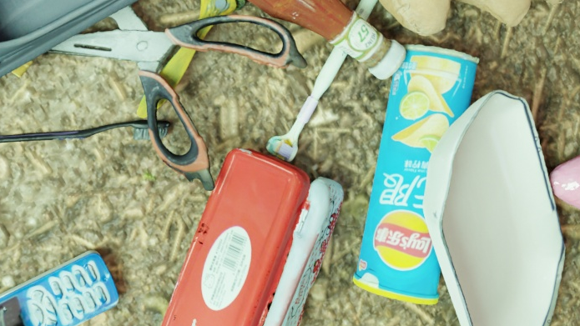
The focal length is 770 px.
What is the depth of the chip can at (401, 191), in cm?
66.0
